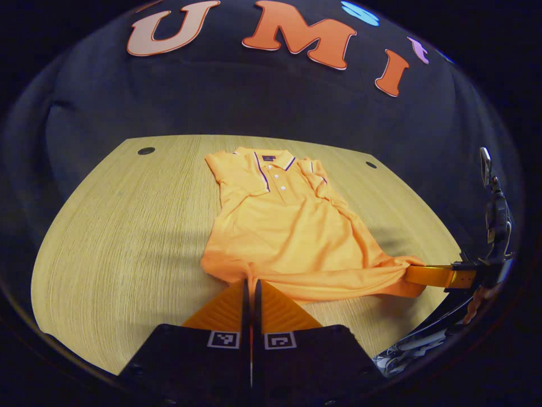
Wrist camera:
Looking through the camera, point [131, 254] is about 0.198 meters away.
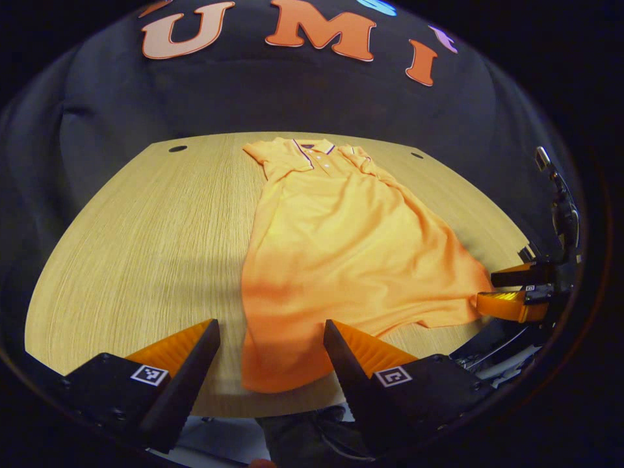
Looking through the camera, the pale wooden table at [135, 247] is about 0.191 meters away.
